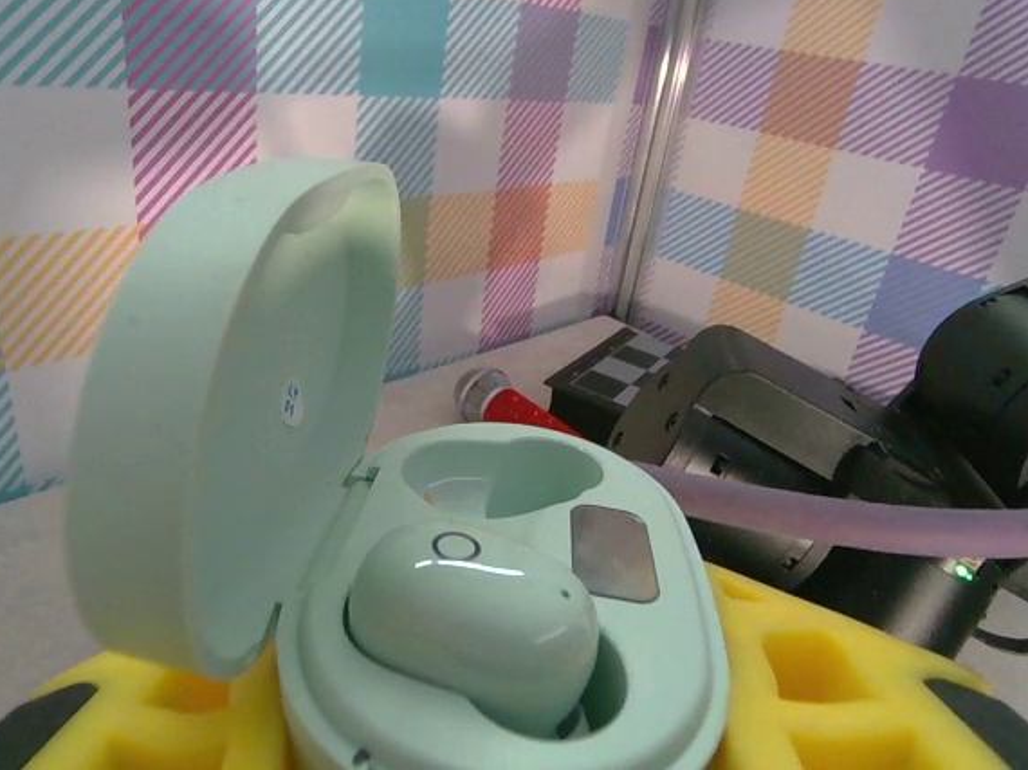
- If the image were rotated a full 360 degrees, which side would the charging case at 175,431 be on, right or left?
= left
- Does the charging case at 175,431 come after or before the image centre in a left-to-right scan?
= before
